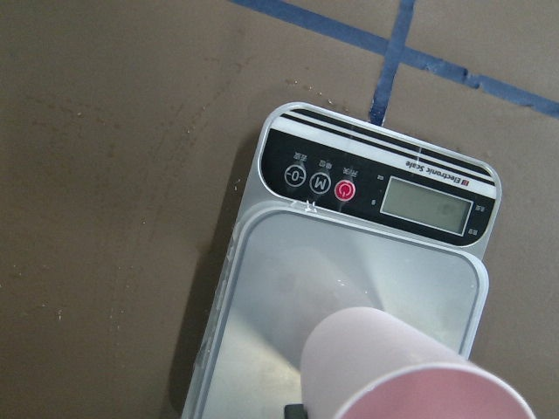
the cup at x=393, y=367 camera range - 15 cm
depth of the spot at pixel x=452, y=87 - 25 cm
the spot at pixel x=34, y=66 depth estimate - 21 cm
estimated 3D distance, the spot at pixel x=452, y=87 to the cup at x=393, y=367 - 18 cm
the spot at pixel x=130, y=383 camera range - 24 cm
